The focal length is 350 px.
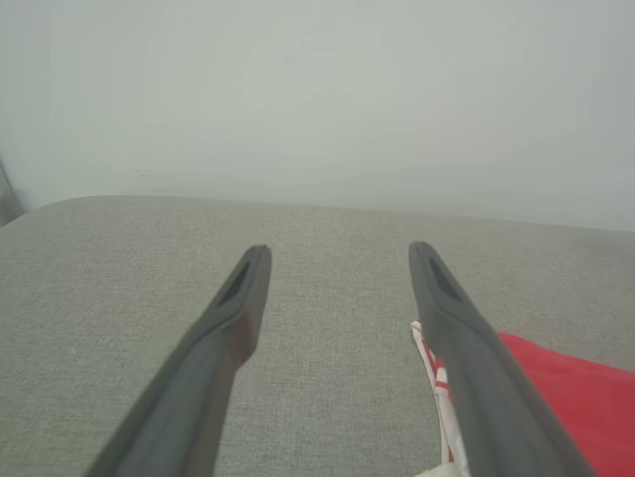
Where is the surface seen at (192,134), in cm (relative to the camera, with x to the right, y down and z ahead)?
(-22.4, -18.7, 65.1)

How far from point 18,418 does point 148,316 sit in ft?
0.321

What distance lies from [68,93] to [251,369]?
2.077ft

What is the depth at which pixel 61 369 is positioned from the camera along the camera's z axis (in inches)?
10.12

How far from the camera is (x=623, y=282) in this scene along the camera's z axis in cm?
35.0

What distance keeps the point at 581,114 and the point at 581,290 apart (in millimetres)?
399

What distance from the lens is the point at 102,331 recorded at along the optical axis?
286mm

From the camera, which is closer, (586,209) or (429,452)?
(429,452)

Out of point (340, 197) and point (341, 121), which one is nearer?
point (341, 121)

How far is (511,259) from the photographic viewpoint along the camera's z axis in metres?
0.380

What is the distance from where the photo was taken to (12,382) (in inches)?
9.77

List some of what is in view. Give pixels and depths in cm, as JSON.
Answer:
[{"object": "garment", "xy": [628, 418], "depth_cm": 20.9}]

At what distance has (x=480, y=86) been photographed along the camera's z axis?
1.810ft

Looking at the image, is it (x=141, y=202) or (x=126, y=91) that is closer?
(x=141, y=202)

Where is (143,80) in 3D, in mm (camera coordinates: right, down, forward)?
(-290, -265, 606)

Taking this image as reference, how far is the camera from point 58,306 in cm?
30.8

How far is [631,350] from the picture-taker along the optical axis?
27.1 cm

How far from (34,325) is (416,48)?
58.0cm
